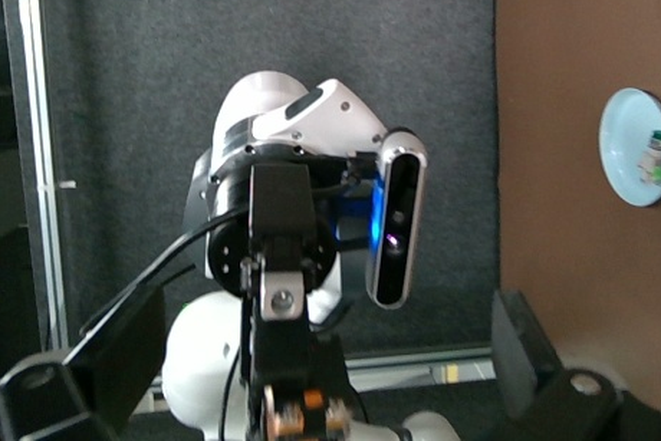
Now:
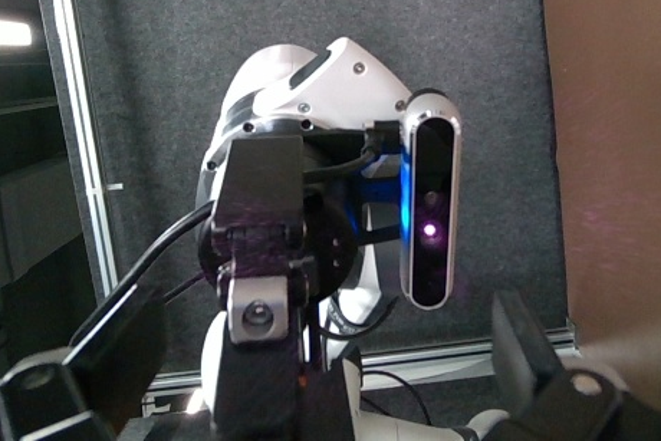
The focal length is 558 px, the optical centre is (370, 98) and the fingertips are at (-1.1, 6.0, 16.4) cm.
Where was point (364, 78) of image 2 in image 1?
[348, 114]
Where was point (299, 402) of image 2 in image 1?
[312, 361]
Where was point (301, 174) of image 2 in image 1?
[311, 196]
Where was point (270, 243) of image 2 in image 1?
[291, 247]
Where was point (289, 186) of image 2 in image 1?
[304, 205]
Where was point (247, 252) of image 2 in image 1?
[274, 253]
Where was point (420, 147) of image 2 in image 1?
[393, 176]
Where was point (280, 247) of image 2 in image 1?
[298, 251]
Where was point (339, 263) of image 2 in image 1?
[322, 266]
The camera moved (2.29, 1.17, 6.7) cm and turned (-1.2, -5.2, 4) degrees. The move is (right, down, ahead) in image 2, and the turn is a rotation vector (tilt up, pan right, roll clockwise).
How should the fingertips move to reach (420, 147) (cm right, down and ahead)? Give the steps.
Same point in image 1: (393, 176)
Lens distortion: small
With the camera's turn undone = (393, 176) rotated by (1.2, 5.2, -4) degrees = (449, 161)
Shift in x = 449 − 420 = 29 px
Pixels from centre = 449 − 370 = 79 px
Depth = (focal length × move right − pixels from centre × move ahead) / shift = (558 × 2.29 − 79 × 6.7) / 29 = (1277.82 − 529.3) / 29 = 748.52 / 29 = 25.8 cm
Right of the camera = (x − centre x) × depth / focal length = (420 − 370) × 25.8 / 558 = 2.3 cm
Down from the camera = (y − centre y) × depth / focal length = (147 − 98) × 25.8 / 558 = 2.3 cm
Offset = (right, down, depth) − fingertips = (2.3, 2.3, 25.8) − (-1.1, 6.0, 16.4) = (3.4, -3.7, 9.4) cm
If I closed now, would that point be between the fingertips? no
